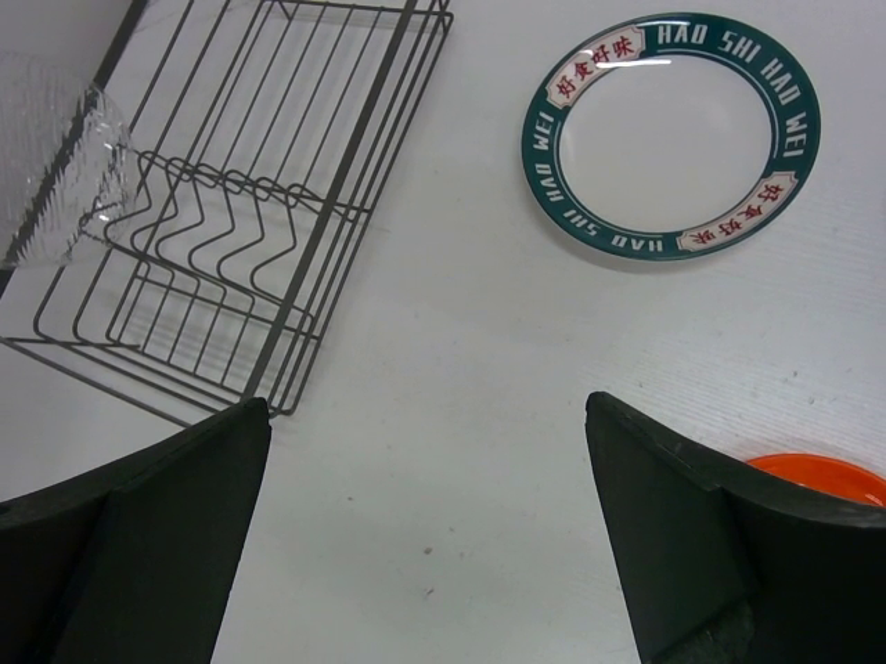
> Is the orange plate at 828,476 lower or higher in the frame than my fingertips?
lower
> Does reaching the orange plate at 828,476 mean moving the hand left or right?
right
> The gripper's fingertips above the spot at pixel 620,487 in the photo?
yes
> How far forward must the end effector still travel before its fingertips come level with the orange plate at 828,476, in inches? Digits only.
2.4
